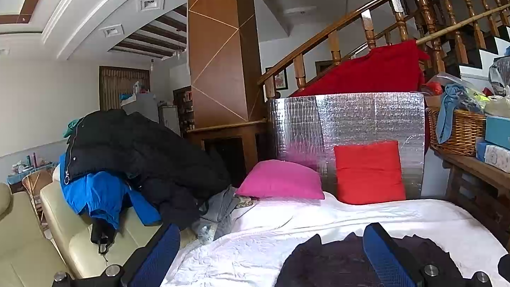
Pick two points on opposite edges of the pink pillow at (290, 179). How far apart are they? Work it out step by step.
Physical size ≈ 36.2 cm
Endpoints: (246, 178), (320, 180)
Size in the image = √((320 - 246)² + (180 - 178)²) = 74 px
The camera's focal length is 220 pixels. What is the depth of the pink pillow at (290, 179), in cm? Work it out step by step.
Distance = focal length · physical size / size in the image = 220 · 36.2 / 74 = 107.6 cm
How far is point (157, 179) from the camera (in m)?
0.700
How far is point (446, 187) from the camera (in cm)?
111.6
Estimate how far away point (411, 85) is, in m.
1.033
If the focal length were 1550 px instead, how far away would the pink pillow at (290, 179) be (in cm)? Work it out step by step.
Distance = focal length · physical size / size in the image = 1550 · 36.2 / 74 = 758.2 cm
